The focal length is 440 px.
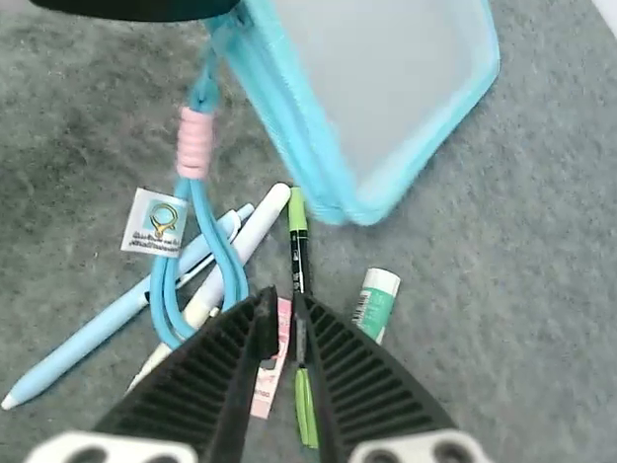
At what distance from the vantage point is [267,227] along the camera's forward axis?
0.807 ft

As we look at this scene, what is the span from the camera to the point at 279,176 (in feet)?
0.858

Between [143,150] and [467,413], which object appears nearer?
[143,150]

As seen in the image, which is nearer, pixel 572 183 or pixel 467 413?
pixel 467 413

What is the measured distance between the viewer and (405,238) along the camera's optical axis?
282 millimetres

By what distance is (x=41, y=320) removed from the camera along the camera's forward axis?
21.1 cm

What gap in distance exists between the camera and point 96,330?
0.212 metres

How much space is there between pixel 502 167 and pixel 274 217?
0.178 metres

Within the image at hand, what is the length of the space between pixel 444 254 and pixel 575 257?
0.374ft

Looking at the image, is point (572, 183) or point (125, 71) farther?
point (572, 183)

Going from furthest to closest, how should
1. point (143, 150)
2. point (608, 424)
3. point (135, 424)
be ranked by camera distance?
point (608, 424), point (143, 150), point (135, 424)

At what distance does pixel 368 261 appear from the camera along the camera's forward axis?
27.1 centimetres

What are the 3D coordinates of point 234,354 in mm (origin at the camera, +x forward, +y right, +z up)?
(106, -17, -29)

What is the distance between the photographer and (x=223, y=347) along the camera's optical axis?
0.107 meters

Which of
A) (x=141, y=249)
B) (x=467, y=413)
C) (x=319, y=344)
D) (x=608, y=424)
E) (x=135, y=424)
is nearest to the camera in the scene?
(x=135, y=424)

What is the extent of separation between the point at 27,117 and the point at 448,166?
0.816ft

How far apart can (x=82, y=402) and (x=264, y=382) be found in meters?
0.084

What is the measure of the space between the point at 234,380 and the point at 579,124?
1.200 feet

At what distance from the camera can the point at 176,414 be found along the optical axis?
0.276ft

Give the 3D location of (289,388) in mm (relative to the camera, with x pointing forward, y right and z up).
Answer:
(241, -10, -85)

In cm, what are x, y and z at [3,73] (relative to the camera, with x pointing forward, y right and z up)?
(22.4, -15.1, 7.8)

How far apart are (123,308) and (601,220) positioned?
34.3 cm

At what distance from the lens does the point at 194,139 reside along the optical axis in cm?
18.5
